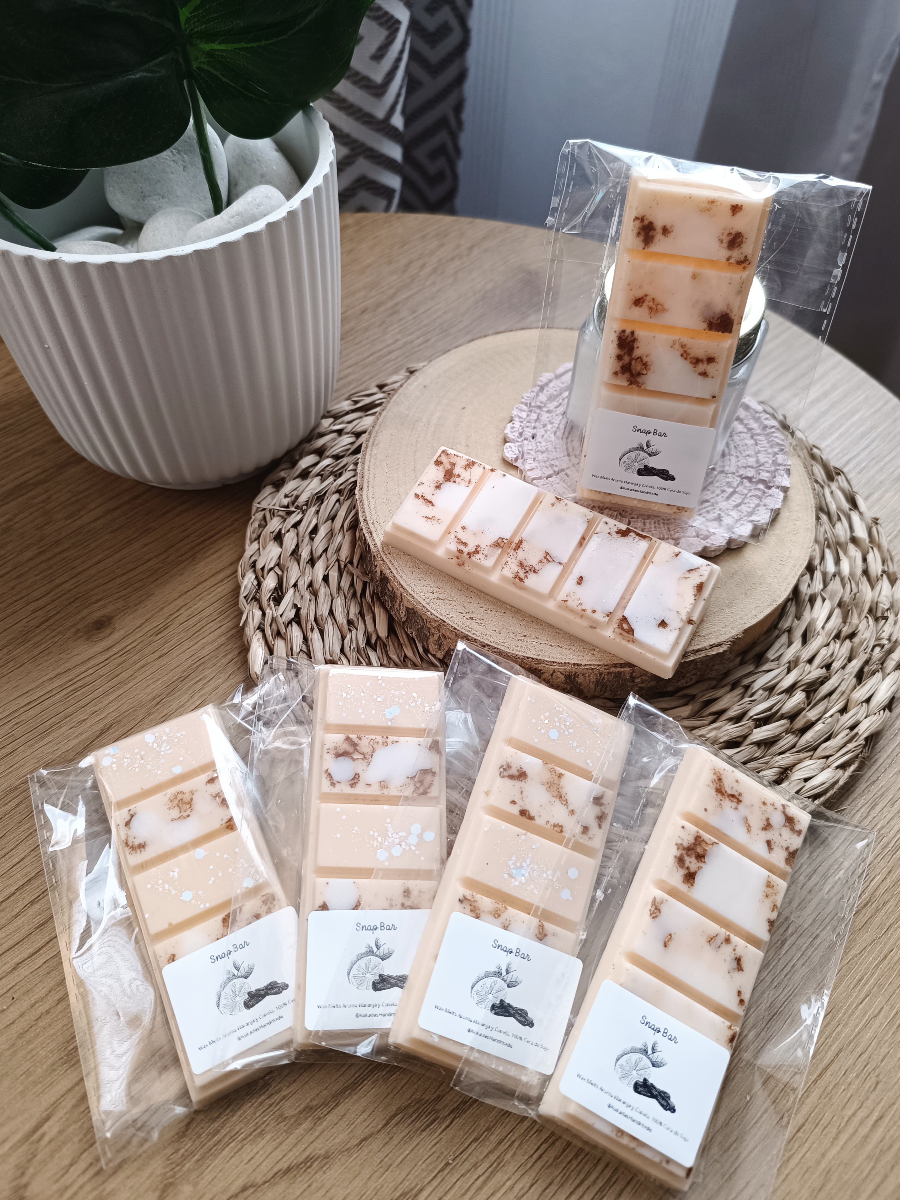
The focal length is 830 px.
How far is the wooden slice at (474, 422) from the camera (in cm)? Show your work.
Edge pixels: (357, 506), (813, 506)
Real size ≈ 20.3 cm
Apparent size = 813 - 357 = 456 px
Distance from the camera = focal length · real size / apparent size = 830 · 20.3 / 456 = 36.9 cm
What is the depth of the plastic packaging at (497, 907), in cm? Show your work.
Edge pixels: (556, 690), (473, 1093)
Real size ≈ 13.4 cm
Apparent size = √((556 - 473)² + (1093 - 690)²) = 411 px
Distance from the camera = focal length · real size / apparent size = 830 · 13.4 / 411 = 27.1 cm
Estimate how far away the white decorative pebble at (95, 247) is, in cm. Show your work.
Edge pixels: (56, 248), (125, 249)
Real size ≈ 2.6 cm
Apparent size = √((125 - 56)² + (249 - 248)²) = 69 px
Distance from the camera = focal length · real size / apparent size = 830 · 2.6 / 69 = 31.3 cm
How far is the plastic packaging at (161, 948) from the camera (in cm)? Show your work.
Edge pixels: (139, 733), (209, 1100)
Real size ≈ 12.6 cm
Apparent size = √((209 - 139)² + (1100 - 733)²) = 374 px
Distance from the camera = focal length · real size / apparent size = 830 · 12.6 / 374 = 28.0 cm
